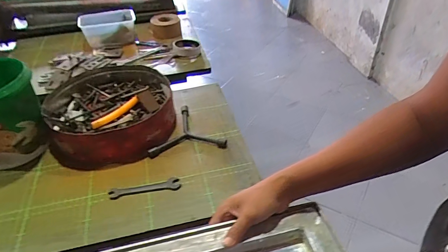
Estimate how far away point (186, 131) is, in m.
0.70
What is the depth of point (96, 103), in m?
0.68
